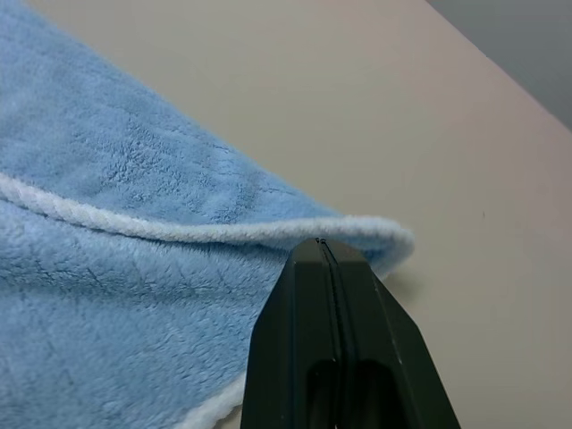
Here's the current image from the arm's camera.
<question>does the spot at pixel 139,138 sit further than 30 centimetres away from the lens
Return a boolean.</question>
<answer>false</answer>
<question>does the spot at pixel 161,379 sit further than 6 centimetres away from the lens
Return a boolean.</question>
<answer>true</answer>
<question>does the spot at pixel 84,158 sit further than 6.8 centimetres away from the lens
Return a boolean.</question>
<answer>true</answer>
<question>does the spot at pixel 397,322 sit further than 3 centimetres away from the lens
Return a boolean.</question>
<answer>true</answer>
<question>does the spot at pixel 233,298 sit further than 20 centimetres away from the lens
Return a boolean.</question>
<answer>false</answer>
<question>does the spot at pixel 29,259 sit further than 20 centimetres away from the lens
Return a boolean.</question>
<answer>false</answer>
